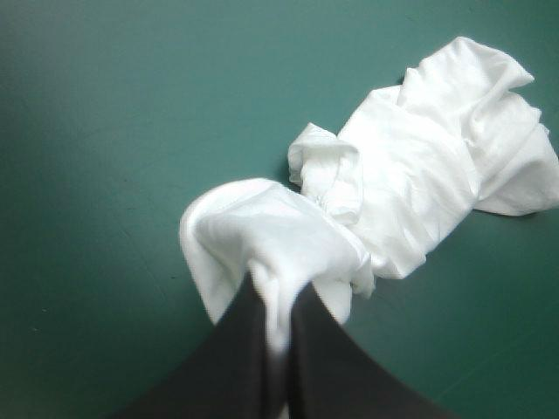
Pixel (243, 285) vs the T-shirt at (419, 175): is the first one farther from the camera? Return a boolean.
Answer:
False
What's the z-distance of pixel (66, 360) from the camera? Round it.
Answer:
30 cm
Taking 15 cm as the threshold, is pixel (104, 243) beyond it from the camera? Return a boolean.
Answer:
True
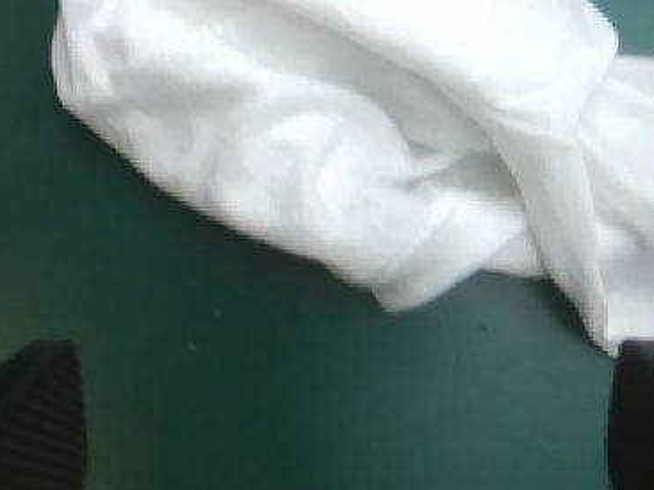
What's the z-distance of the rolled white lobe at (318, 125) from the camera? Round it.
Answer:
28 cm
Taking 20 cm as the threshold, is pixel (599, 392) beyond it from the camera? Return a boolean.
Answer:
True
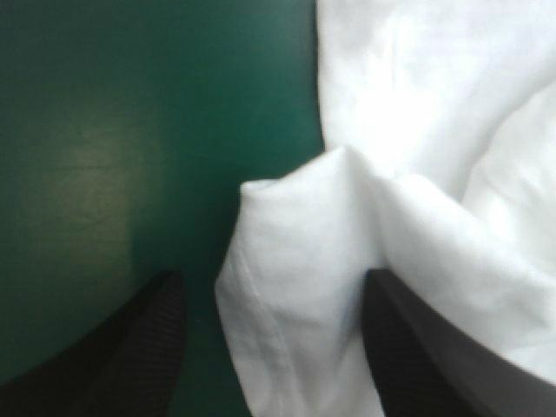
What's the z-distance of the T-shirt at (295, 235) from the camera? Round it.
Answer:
11 cm
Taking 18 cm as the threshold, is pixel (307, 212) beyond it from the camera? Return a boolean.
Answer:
False
